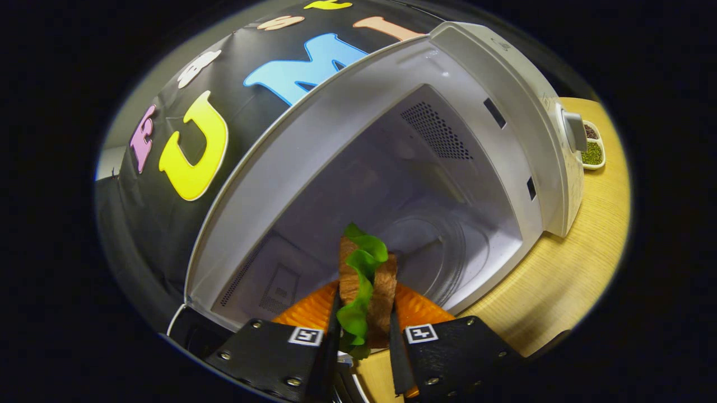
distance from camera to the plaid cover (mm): No plaid cover visible
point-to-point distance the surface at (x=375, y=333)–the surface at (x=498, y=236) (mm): 159
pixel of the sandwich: (x=367, y=286)
